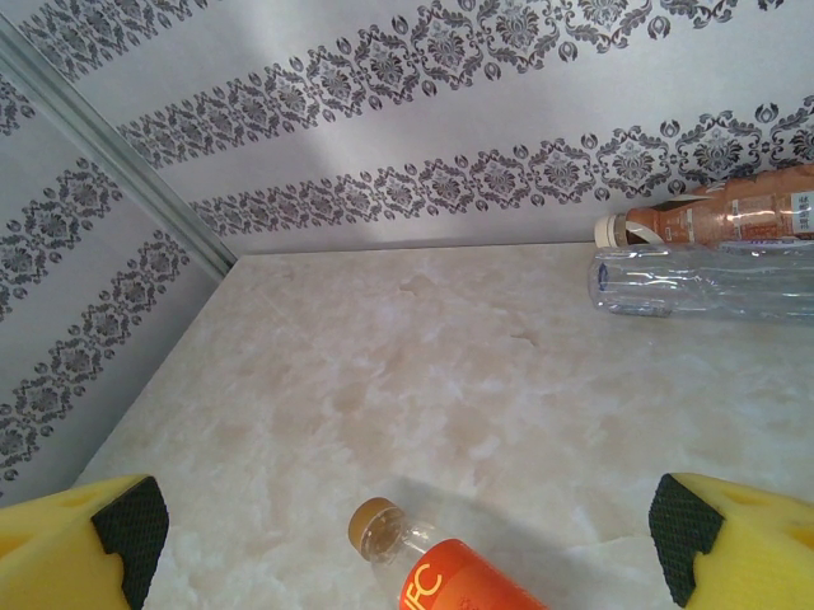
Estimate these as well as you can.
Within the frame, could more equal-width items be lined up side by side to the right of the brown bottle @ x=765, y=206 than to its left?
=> No.
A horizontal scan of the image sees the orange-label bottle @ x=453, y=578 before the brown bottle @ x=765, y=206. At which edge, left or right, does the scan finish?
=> Right.
